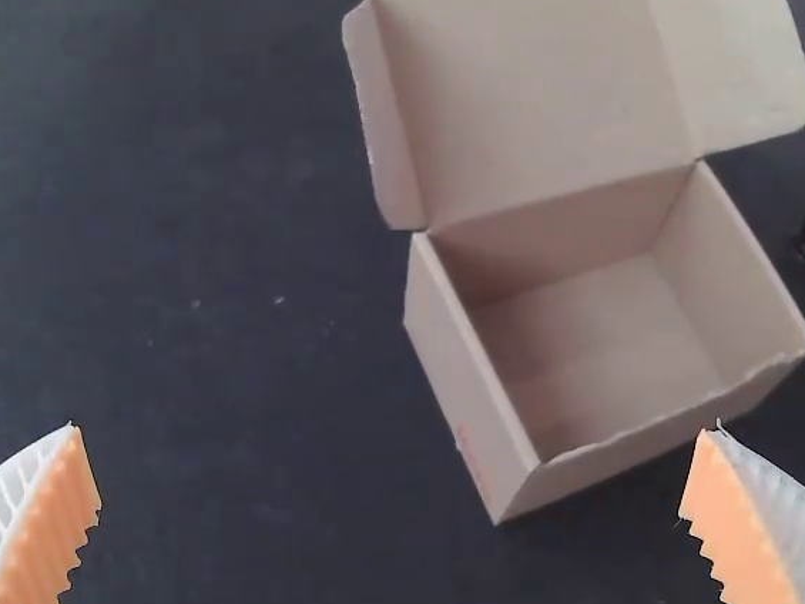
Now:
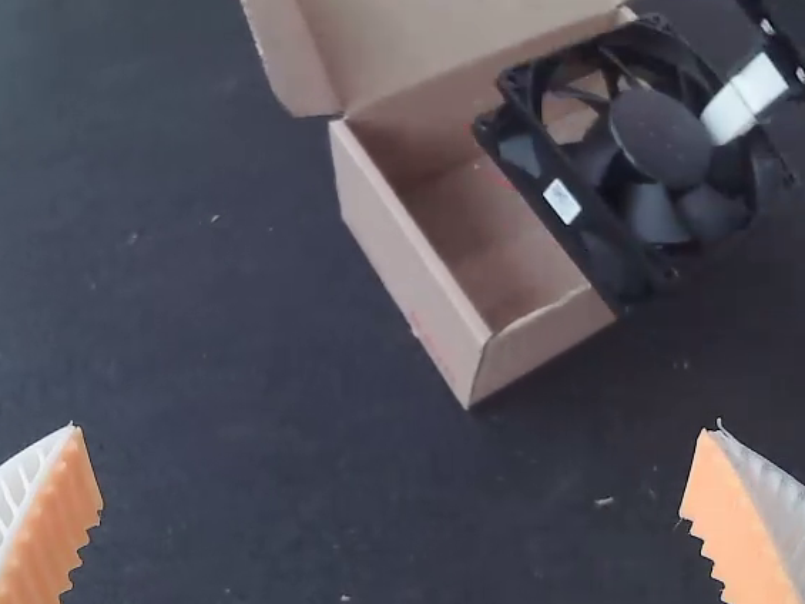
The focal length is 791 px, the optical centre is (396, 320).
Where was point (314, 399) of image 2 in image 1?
[352, 494]
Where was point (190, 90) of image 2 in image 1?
[271, 170]
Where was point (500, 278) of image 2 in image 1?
[546, 406]
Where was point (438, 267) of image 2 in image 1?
[498, 391]
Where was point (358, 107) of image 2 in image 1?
[442, 224]
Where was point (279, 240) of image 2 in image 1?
[340, 335]
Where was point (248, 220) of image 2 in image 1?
[312, 310]
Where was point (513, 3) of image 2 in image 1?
[602, 143]
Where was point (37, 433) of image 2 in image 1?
hidden
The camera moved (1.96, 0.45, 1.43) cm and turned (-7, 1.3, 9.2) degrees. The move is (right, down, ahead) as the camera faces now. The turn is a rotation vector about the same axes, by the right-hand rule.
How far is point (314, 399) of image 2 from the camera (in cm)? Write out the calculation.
Match in image 1: (352, 494)
Lens distortion: small
Without the rotation = (352, 494) rotated by (7, -1.3, -9.2) degrees = (355, 401)
Parallax in x = 355 - 314 = 41 px
Pixels from centre = 355 - 396 = -41 px
Depth = (focal length · move right - pixels from centre · move ahead) / parallax = (791 · 1.96 - (-41) · 1.43) / 41 = (1550.36 - (-58.63)) / 41 = 1608.99 / 41 = 39.2 cm
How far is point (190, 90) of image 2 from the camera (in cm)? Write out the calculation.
Match in image 1: (271, 170)
Lens distortion: too large to triangulate
Estimated depth ≈ 46.9 cm
